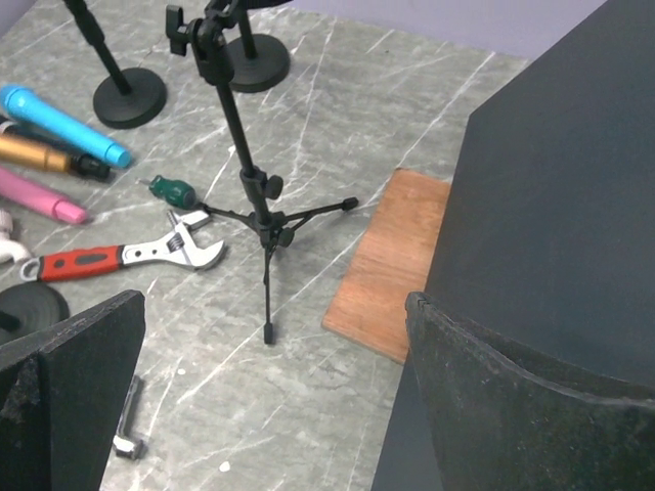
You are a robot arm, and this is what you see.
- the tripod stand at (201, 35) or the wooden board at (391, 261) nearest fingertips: The tripod stand
